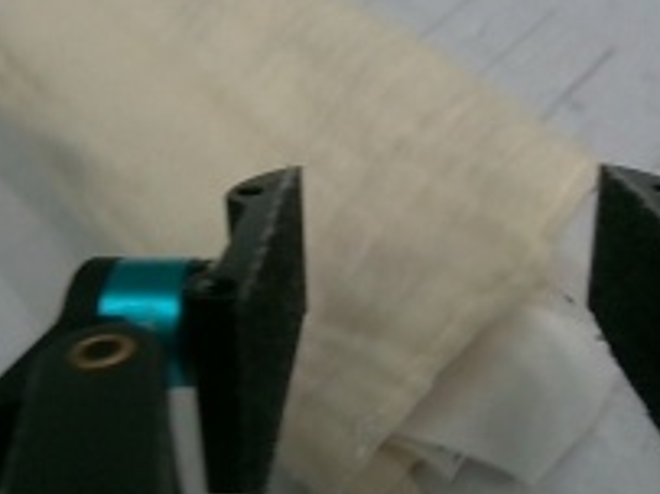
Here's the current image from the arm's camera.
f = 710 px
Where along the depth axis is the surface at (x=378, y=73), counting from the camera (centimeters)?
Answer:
Approx. 12.9 centimeters
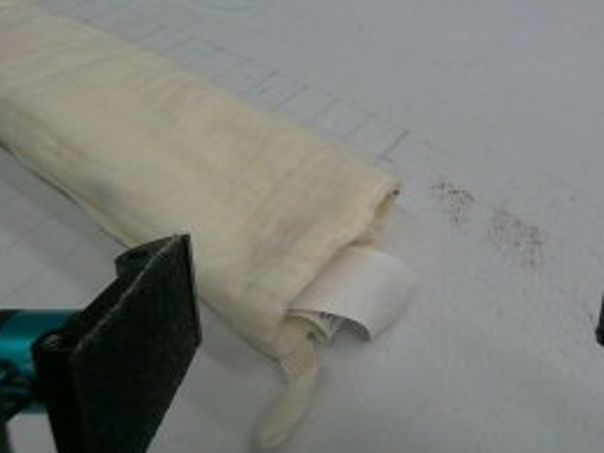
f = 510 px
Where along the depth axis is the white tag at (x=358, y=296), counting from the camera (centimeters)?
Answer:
Approx. 15.3 centimeters
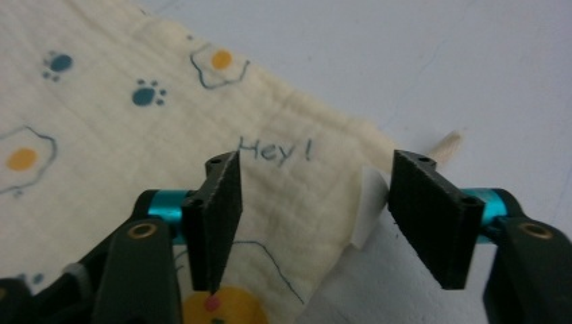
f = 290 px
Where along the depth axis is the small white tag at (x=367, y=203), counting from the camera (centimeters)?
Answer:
Approx. 10.4 centimeters
